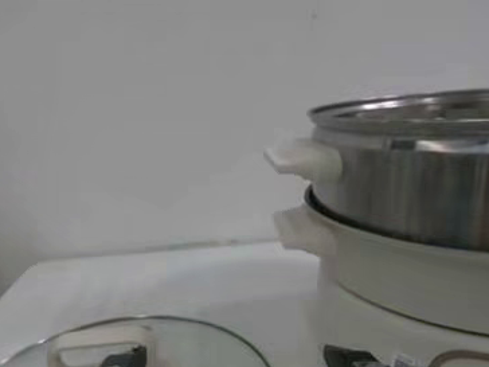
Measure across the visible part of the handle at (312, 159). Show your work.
Actual span ≈ 5.3 cm
Edge pixels: (268, 159), (341, 159)
Span in pixels = 341 − 268 = 73 px
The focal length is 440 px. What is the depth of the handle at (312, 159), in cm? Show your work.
Depth = focal length × actual span / span in pixels = 440 × 5.3 / 73 = 31.9 cm
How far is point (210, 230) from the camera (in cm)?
71.5
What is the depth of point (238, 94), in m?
0.640
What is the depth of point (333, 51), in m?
0.619
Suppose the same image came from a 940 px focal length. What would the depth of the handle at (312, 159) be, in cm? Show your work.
Depth = focal length × actual span / span in pixels = 940 × 5.3 / 73 = 68.2 cm
